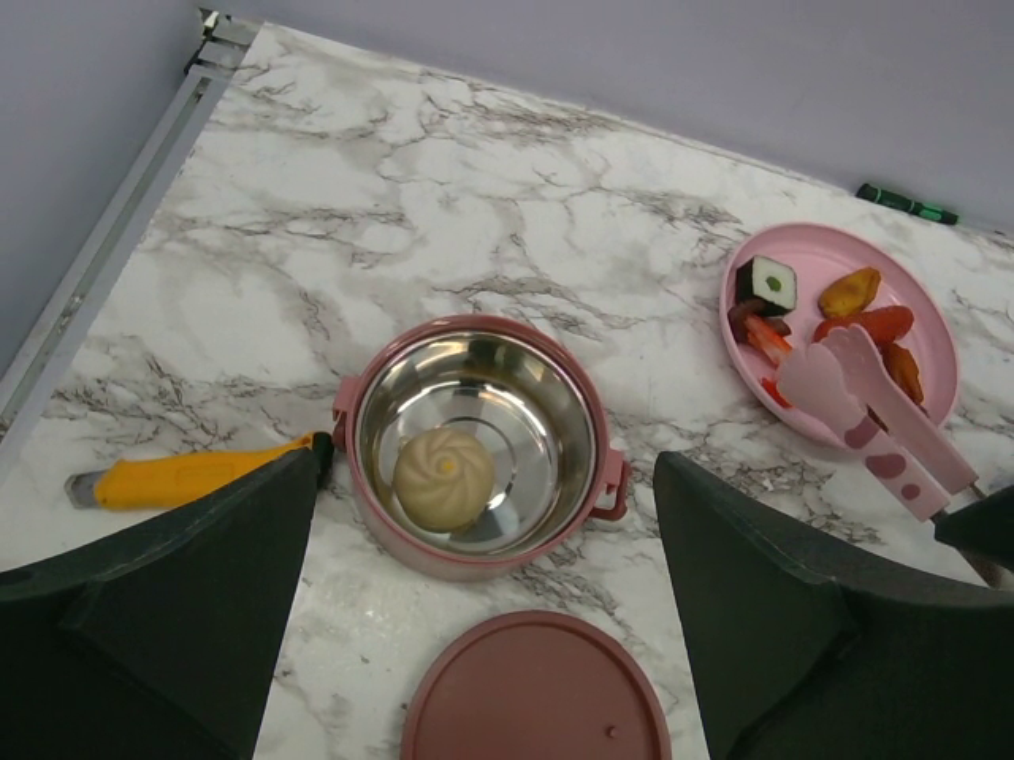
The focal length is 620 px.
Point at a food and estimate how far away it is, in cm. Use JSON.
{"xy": [850, 293], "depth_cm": 49.6}
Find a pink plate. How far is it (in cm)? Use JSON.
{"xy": [821, 254], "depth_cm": 52.3}
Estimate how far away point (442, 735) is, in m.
0.329
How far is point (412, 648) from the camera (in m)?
0.347
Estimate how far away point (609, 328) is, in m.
0.462
